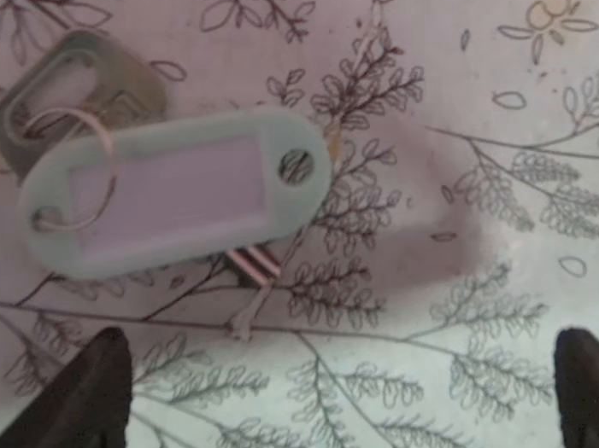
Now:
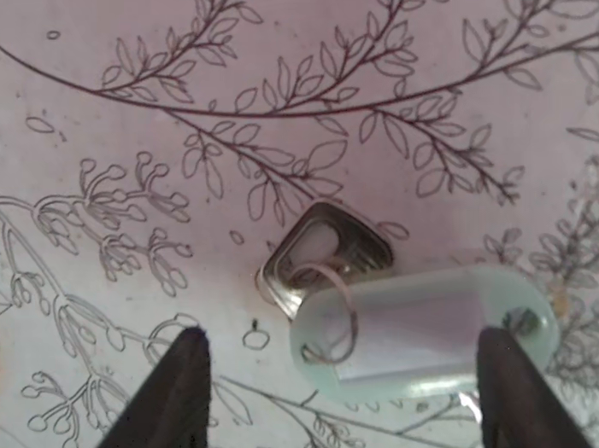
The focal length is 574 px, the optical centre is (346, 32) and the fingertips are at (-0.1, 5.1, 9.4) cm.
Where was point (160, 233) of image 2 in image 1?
out of view
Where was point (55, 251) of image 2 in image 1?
out of view
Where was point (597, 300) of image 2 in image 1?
[368, 142]
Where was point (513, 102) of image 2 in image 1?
out of view
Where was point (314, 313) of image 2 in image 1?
[57, 169]
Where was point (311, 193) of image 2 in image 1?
[67, 22]
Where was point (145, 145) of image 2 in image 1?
out of view
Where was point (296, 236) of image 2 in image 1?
[38, 77]
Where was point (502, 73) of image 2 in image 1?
out of view
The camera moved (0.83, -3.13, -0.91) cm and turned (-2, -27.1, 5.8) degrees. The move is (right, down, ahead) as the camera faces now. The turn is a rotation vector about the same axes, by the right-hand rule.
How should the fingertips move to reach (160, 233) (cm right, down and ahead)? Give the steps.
Match in image 1: out of view, so can't triangulate
Depth ≈ 12.0 cm
Right of the camera ≈ -3.9 cm
Down from the camera ≈ 3.9 cm
Offset = (right, down, depth) − fingertips = (-3.9, 3.9, 12.0) − (-0.1, 5.1, 9.4) = (-3.8, -1.2, 2.6) cm
Between the fingers? no
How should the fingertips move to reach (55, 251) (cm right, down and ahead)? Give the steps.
Match in image 1: out of view, so can't triangulate
Depth ≈ 12.8 cm
Right of the camera ≈ -6.5 cm
Down from the camera ≈ 4.5 cm
Offset = (right, down, depth) − fingertips = (-6.5, 4.5, 12.8) − (-0.1, 5.1, 9.4) = (-6.4, -0.6, 3.4) cm
Between the fingers? no
